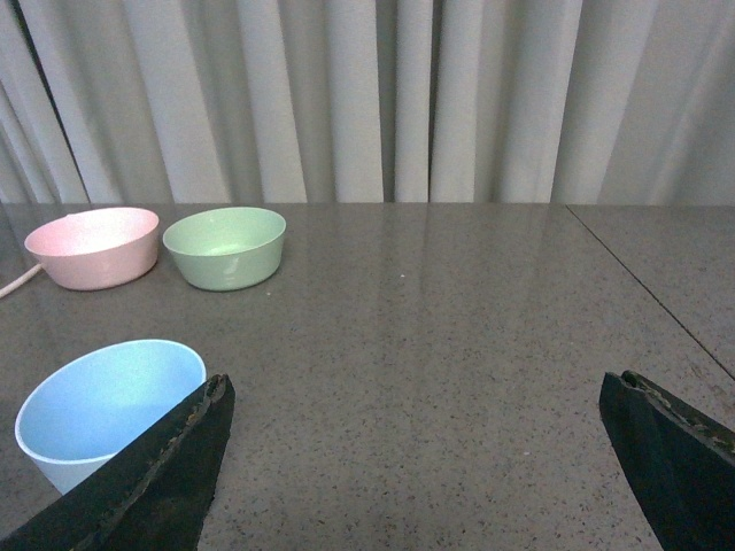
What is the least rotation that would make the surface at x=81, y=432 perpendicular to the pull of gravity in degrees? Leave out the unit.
76
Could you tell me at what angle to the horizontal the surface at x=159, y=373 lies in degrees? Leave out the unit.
79
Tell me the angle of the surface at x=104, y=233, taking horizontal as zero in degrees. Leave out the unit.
58
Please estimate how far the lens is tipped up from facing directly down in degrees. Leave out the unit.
61
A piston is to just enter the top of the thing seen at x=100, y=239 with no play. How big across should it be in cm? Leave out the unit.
11.0
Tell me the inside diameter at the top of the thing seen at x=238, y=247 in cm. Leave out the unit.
11.5
